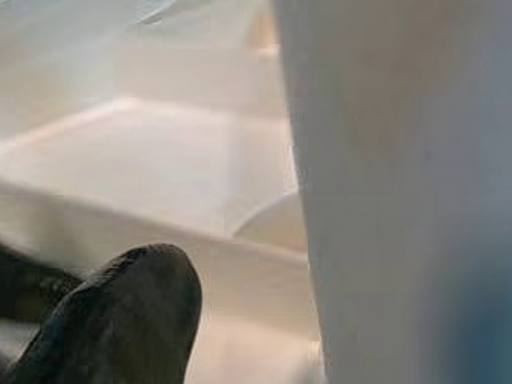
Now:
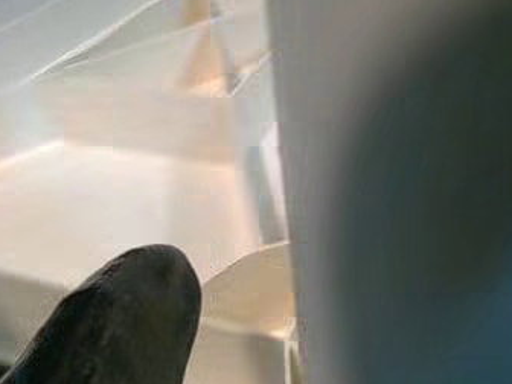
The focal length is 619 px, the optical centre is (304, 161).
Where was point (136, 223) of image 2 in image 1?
[199, 172]
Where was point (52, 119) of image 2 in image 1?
[126, 77]
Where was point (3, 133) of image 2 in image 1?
[83, 88]
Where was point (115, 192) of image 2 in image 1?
[181, 144]
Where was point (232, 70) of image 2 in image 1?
hidden
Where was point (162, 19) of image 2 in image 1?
out of view
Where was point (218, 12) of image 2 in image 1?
out of view
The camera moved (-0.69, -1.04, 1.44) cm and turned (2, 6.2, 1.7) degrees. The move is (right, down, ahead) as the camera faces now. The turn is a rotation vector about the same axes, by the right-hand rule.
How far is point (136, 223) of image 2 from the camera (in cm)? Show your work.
Match in image 1: (199, 172)
Lens distortion: small
Without the rotation = (199, 172) rotated by (-2, -6.2, -1.7) degrees = (129, 198)
Disparity in y = 198 - 223 = -25 px
Pixels from centre = 198 - 161 = 37 px
Depth = (focal length * move down - pixels from centre * move ahead) / disparity = (619 * (-1.04) - 37 * 1.44) / (-25) = (-643.76 - 53.28) / (-25) = -697.04 / (-25) = 27.9 cm
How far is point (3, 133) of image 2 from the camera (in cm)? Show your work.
Match in image 1: (83, 88)
Lens distortion: small
Without the rotation = (83, 88) rotated by (-2, -6.2, -1.7) degrees = (3, 115)
Disparity in y = 115 - 133 = -18 px
Pixels from centre = 115 - 161 = -46 px
Depth = (focal length * move down - pixels from centre * move ahead) / disparity = (619 * (-1.04) - (-46) * 1.44) / (-18) = (-643.76 - (-66.24)) / (-18) = -577.52 / (-18) = 32.1 cm
